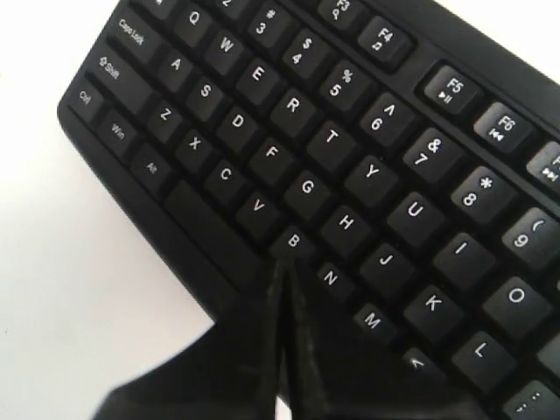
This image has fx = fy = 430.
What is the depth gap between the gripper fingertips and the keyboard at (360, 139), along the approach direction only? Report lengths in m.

The along-axis distance from the fingertips to the keyboard at (360, 139) works out to 0.048 m.

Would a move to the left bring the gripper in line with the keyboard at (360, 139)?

no

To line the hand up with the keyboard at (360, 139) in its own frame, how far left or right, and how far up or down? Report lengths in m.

The sideways and vertical offset from the gripper's axis to the keyboard at (360, 139) is 0.028 m to the right and 0.038 m up.

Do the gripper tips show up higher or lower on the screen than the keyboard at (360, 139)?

In the photo, the gripper tips appear lower than the keyboard at (360, 139).

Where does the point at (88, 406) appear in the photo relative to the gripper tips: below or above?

The point at (88, 406) appears below the gripper tips in the photo.

